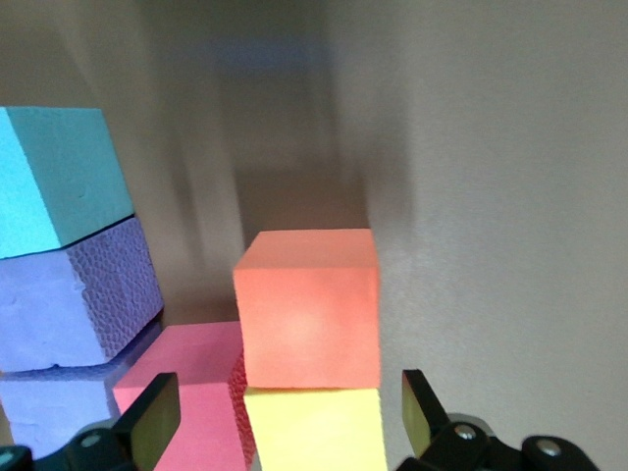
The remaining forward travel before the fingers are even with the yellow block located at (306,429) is 1.0 centimeters.
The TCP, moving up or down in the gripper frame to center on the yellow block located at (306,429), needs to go 3.2 centimeters down.
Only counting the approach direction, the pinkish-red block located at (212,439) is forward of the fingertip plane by 1.4 centimeters.
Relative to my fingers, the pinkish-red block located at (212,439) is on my left.
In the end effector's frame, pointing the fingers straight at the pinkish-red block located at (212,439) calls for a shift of 3.9 centimeters left and 4.0 centimeters down.
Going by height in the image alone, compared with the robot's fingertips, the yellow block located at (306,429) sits lower.
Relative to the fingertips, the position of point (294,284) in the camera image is higher.
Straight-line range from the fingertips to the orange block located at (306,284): 4.2 centimeters.
